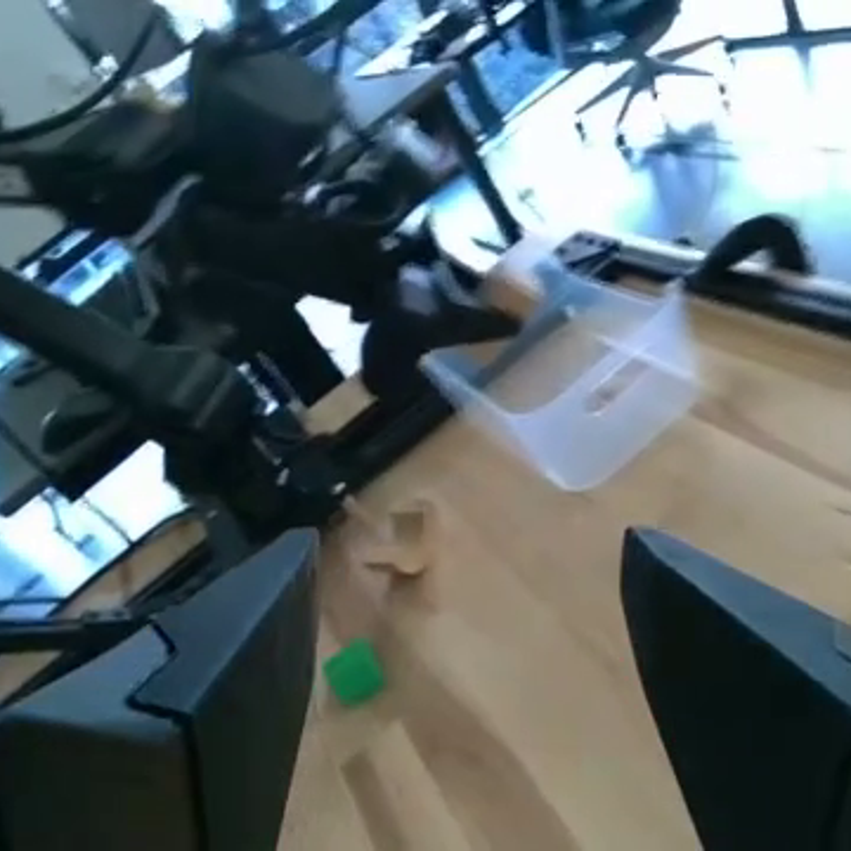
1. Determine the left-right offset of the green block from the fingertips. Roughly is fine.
left 4 cm
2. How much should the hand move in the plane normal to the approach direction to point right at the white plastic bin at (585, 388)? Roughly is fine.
right 10 cm, then down 8 cm
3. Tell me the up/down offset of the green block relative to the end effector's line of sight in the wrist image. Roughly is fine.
down 25 cm
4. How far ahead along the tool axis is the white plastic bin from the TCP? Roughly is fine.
35 cm
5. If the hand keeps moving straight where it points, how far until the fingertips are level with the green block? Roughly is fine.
30 cm
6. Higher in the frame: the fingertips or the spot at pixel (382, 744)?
the fingertips
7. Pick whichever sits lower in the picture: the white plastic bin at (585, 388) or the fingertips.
the fingertips
